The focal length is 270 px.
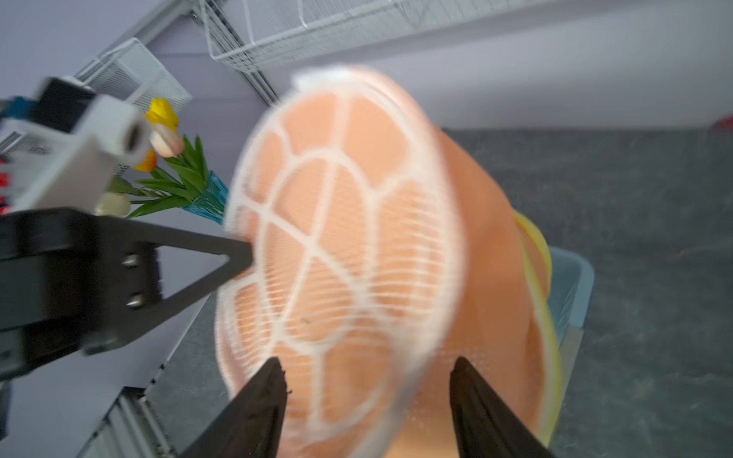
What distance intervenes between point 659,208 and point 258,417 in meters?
0.475

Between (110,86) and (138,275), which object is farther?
(110,86)

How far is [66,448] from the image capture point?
0.538 meters

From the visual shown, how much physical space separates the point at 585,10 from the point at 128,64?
676 millimetres

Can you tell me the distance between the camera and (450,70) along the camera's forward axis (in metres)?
0.443

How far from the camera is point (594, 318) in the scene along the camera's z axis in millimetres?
309

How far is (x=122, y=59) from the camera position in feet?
1.473

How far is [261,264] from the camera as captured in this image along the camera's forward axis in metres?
0.170

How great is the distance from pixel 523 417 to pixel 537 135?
457 millimetres

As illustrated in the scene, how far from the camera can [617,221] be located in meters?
0.346

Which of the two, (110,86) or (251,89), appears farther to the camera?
(251,89)

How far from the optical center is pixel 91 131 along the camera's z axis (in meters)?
0.145

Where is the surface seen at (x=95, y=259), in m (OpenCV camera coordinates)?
(-0.136, 0.014, 0.133)

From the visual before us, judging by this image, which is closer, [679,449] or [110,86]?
[679,449]

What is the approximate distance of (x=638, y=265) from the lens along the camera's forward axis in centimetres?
31.5

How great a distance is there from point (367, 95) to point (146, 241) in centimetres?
14.3

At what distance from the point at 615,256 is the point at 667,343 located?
94mm

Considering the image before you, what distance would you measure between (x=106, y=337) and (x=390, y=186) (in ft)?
0.503

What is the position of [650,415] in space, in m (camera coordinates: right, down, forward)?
(0.267, 0.165, 0.259)

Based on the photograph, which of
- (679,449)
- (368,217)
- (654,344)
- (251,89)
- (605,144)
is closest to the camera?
(368,217)

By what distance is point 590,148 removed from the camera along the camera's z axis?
1.335 ft

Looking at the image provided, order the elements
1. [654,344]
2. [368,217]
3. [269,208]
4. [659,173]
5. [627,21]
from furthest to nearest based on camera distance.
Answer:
[659,173]
[627,21]
[654,344]
[269,208]
[368,217]

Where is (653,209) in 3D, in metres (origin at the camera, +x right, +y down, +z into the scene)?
(0.356, -0.022, 0.335)
